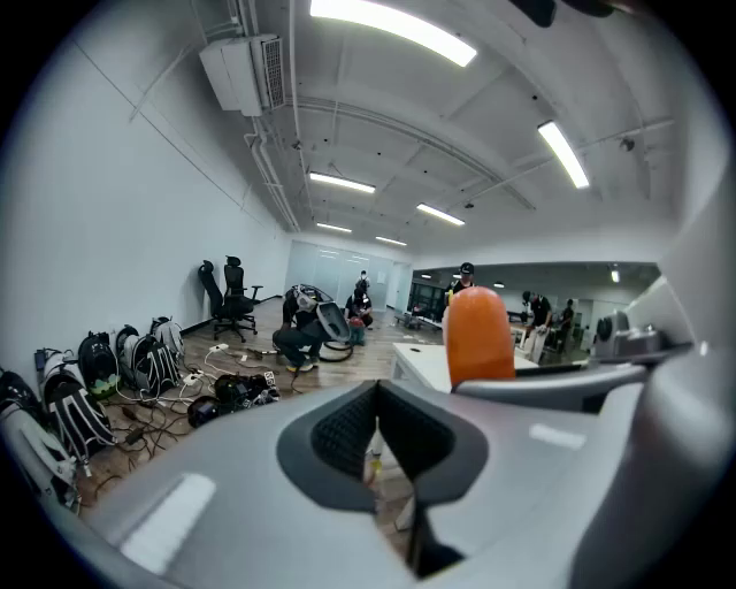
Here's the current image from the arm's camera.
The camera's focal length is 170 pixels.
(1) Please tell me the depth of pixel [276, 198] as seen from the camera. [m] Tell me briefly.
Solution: Close to 3.06 m.
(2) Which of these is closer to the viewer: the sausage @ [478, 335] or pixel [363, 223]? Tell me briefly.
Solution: The sausage @ [478, 335] is nearer.
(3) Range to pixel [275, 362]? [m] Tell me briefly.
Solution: About 1.82 m.
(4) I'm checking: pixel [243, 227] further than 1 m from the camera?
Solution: yes
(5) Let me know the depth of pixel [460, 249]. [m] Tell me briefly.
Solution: About 4.77 m from the camera.
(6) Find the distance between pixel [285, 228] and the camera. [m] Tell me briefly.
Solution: Estimated at 4.78 m.
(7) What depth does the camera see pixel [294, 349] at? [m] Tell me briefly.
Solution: I'd say 1.73 m.
